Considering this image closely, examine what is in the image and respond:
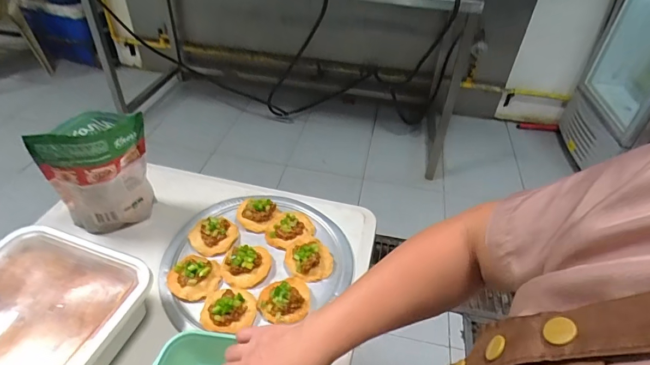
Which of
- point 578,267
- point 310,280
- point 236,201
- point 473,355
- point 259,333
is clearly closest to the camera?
point 578,267

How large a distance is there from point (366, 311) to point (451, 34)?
6.581 feet

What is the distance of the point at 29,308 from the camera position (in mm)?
511

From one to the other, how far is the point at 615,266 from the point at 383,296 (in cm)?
22.8

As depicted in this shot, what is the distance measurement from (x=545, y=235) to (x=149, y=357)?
53.2cm

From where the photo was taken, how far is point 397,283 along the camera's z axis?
1.292 feet

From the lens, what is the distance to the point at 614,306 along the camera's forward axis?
0.189 meters

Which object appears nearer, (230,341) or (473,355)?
(473,355)

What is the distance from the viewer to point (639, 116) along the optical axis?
2.009 meters

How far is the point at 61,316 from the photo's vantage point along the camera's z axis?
1.656 ft

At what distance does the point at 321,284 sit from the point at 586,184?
0.458m

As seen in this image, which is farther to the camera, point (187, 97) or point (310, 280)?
point (187, 97)

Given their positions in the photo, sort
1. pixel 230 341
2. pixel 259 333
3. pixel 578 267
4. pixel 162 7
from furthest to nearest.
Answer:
pixel 162 7
pixel 230 341
pixel 259 333
pixel 578 267

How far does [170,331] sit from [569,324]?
531mm

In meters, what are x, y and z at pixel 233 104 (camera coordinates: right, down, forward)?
(-0.596, -0.504, 2.583)

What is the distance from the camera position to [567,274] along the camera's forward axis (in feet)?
0.716

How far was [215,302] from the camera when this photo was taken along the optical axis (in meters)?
0.604

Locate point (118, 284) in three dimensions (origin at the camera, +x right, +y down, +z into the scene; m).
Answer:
(-0.288, 0.142, 0.556)

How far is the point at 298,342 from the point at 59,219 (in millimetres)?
579

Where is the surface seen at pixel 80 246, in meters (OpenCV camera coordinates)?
(-0.364, 0.095, 0.593)

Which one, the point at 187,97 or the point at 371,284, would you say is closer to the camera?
the point at 371,284

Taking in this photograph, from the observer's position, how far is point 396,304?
1.283 feet

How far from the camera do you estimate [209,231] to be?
71.3 centimetres
